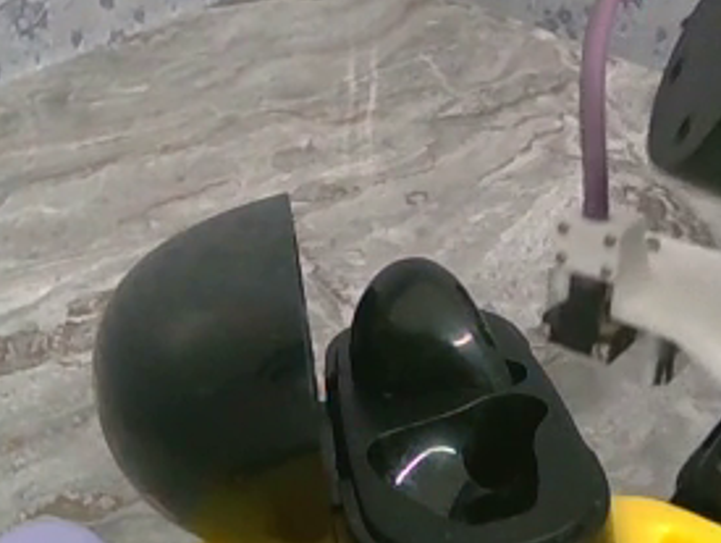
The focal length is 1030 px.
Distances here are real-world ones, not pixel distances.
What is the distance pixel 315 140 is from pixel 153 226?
119 millimetres

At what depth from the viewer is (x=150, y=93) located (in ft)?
2.12

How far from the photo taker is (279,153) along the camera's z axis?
0.59 m

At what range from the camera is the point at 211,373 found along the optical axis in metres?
0.07

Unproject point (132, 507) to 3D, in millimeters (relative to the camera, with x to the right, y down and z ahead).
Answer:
(-83, 86, 398)

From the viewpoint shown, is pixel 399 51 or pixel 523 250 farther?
pixel 399 51

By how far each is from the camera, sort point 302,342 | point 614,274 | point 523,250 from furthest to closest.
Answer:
1. point 523,250
2. point 614,274
3. point 302,342

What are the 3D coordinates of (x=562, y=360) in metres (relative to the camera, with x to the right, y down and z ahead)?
(0.091, 0.040, 0.459)

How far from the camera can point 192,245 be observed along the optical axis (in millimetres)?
82

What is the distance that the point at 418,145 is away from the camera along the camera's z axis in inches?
23.70

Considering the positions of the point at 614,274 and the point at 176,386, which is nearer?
the point at 176,386

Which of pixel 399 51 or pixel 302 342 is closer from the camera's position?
pixel 302 342

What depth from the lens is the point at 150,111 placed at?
627mm

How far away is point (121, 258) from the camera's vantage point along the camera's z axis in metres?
0.51

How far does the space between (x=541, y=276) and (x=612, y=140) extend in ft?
0.49

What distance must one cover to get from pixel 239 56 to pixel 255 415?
640mm

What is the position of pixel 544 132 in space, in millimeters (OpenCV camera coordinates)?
(112, -85, 616)

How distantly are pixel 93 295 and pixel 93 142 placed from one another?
0.453 ft

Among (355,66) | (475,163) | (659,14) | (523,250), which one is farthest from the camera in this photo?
(659,14)

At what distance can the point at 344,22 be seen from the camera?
2.407 feet

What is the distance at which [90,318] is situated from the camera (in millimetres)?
479

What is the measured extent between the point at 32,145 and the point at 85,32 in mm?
150
